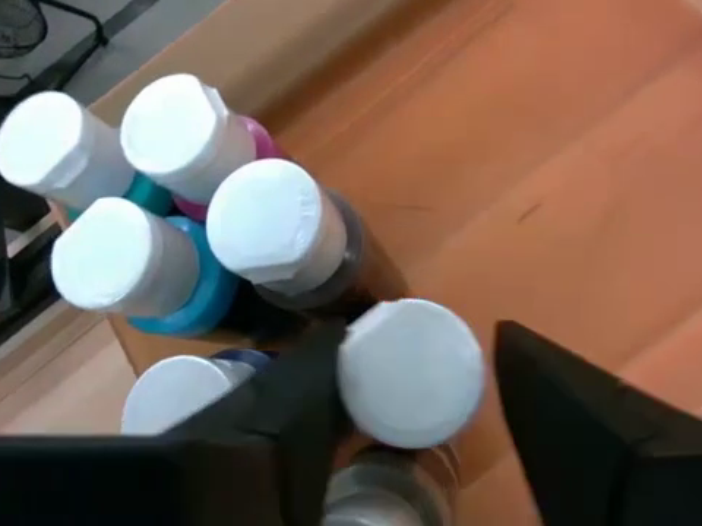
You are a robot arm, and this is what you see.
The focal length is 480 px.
If I crop the image to keep only what lies right of the gripper, will the tall pink paint bottle located at (189, 140) still be in the crop?
[A] no
[B] yes
=> [A]
To move the view from the tall pink paint bottle located at (189, 140) over to the white cap located at (410, 363), should the camera pan right or left?
[A] right
[B] left
=> [A]
If the white-capped paint bottle located at (62, 161) rolls and bumps the white cap located at (410, 363), does the white cap located at (410, 363) get pushed left or right as the camera sees it?
[A] right
[B] left
=> [A]
